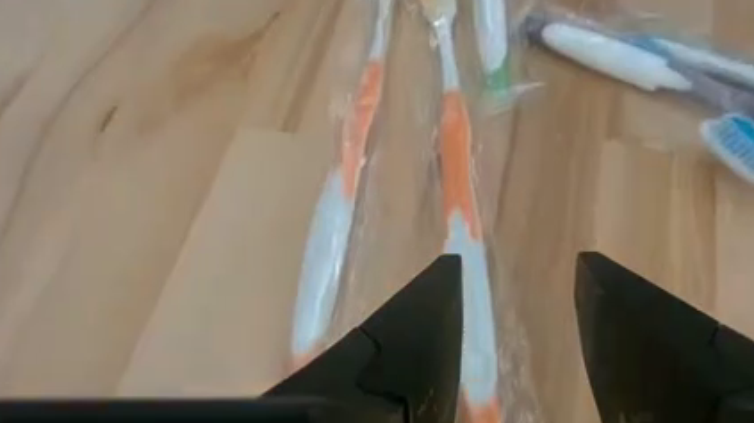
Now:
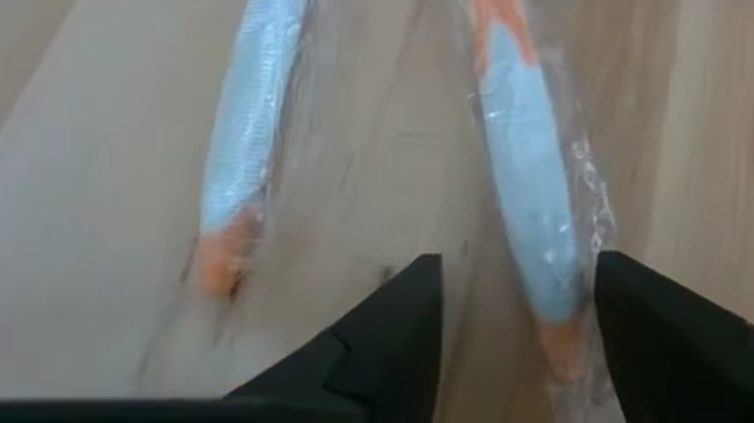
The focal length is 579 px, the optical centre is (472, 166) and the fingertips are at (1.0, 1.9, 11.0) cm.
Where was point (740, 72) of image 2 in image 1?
[641, 230]
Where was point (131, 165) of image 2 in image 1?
[244, 310]
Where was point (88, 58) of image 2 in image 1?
[213, 243]
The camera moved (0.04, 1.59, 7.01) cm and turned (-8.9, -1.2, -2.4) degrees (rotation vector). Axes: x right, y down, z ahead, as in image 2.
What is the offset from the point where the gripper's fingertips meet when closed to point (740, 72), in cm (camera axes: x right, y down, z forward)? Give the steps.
Match in image 1: (641, 230)
Lens distortion: small
Without the rotation = (641, 230) rotated by (8.9, 1.2, 2.4) degrees = (652, 147)
Parallax in x = 652 − 740 = -88 px
Pixels from centre = 652 − 472 = 180 px
Depth = (focal length × move right − pixels from centre × move ahead) ÷ parallax = (579 × 0.04 − 180 × 7.01) ÷ (-88) = (23.16 − 1261.8) ÷ (-88) = -1238.64 ÷ (-88) = 14.1 cm
Right of the camera = (x − centre x) × depth ÷ focal length = (740 − 472) × 14.1 ÷ 579 = 6.5 cm
Down from the camera = (y − centre y) × depth ÷ focal length = (72 − 166) × 14.1 ÷ 579 = -2.3 cm
Offset = (right, down, depth) − fingertips = (6.5, -2.3, 14.1) − (1.0, 1.9, 11.0) = (5.5, -4.2, 3.1) cm
If I closed now, would that point be between the fingertips? no
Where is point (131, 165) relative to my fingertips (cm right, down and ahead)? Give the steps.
Match in image 1: (244, 310)
Lens distortion: small
Without the rotation = (244, 310) rotated by (8.9, 1.2, 2.4) degrees = (259, 208)
Parallax in x = 259 − 131 = 128 px
Pixels from centre = 259 − 472 = -213 px
Depth = (focal length × move right − pixels from centre × move ahead) ÷ parallax = (579 × 0.04 − (-213) × 7.01) ÷ 128 = (23.16 − (-1493.13)) ÷ 128 = 1516.29 ÷ 128 = 11.8 cm
Right of the camera = (x − centre x) × depth ÷ focal length = (131 − 472) × 11.8 ÷ 579 = -6.9 cm
Down from the camera = (y − centre y) × depth ÷ focal length = (165 − 166) × 11.8 ÷ 579 = 0.0 cm
Offset = (right, down, depth) − fingertips = (-6.9, 0.0, 11.8) − (1.0, 1.9, 11.0) = (-7.9, -1.9, 0.8) cm
If I closed now, would that point be between the fingertips? no
